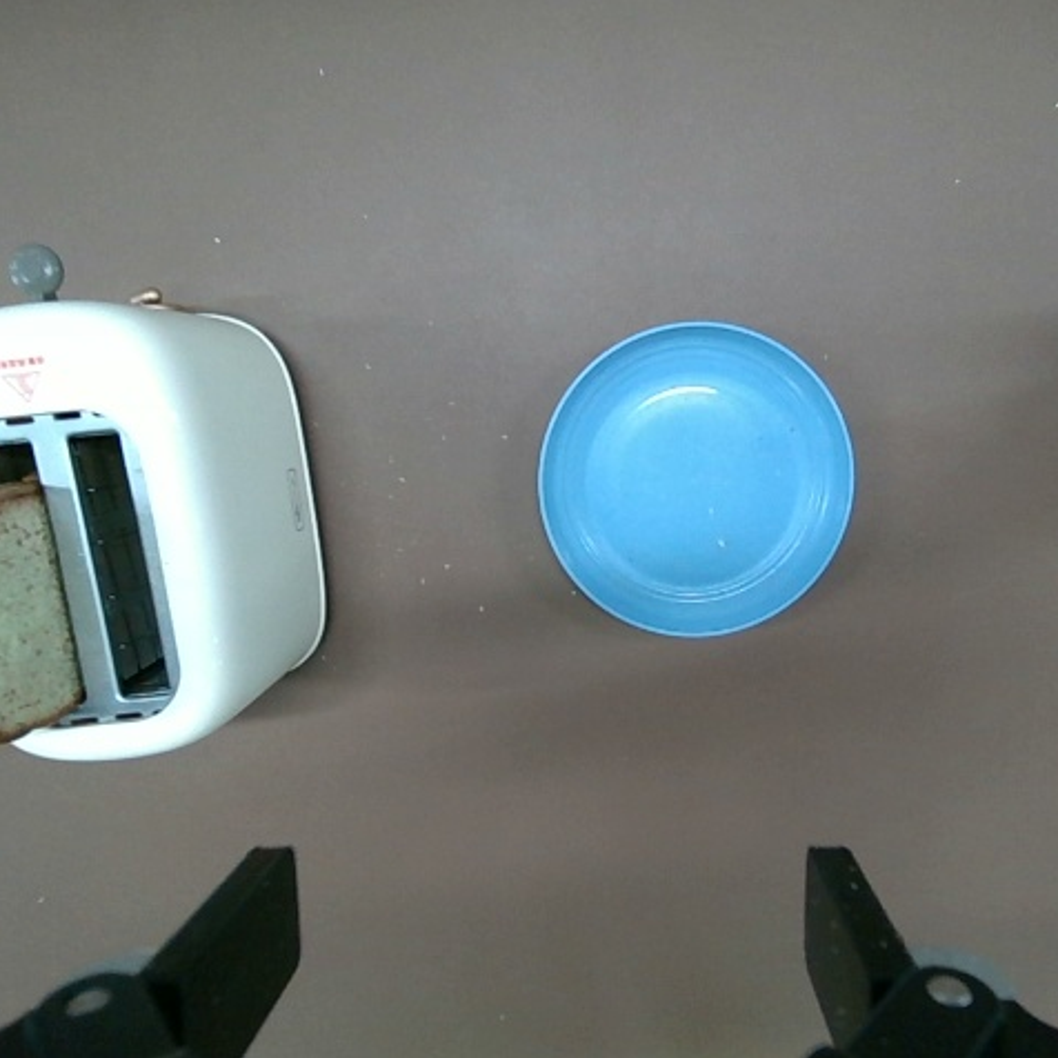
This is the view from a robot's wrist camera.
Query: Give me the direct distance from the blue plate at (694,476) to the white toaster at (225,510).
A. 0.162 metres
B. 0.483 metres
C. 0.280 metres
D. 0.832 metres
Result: C.
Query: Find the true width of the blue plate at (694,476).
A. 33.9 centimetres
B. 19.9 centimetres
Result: B.
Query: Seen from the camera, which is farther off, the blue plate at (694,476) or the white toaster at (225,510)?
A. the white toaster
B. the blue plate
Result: B.
